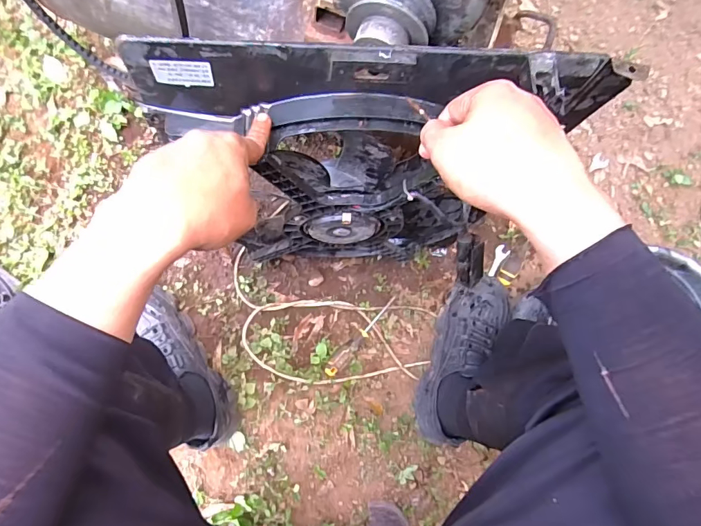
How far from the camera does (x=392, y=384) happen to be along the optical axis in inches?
30.36

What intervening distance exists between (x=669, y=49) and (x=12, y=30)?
1.21 meters

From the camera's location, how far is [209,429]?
637 mm

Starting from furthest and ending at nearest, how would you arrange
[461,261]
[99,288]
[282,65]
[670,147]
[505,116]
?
[670,147] → [461,261] → [282,65] → [505,116] → [99,288]

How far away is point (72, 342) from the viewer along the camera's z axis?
0.21 m

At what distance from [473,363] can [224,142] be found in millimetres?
548

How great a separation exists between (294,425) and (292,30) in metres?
0.61

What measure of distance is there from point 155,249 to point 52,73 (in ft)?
2.32

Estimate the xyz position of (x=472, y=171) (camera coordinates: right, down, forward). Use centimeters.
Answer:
(7.7, -5.8, 27.8)

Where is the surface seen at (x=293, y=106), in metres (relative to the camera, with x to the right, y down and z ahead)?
(-0.053, -0.144, 0.389)

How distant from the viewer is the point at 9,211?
2.265 feet

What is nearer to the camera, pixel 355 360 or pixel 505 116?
pixel 505 116

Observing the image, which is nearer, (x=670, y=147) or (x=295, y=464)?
(x=295, y=464)

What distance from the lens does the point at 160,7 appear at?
20.40 inches

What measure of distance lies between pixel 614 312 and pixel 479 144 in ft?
0.41

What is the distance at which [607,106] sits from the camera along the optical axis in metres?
0.83

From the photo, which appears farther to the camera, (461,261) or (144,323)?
(144,323)

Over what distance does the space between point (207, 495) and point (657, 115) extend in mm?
1078

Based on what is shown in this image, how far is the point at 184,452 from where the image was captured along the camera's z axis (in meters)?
0.71

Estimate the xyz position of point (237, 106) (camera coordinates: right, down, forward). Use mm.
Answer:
(-106, -145, 389)

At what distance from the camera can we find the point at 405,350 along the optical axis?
783 mm

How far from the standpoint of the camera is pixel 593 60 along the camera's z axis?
1.224 feet

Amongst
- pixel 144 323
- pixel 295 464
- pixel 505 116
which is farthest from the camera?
pixel 295 464
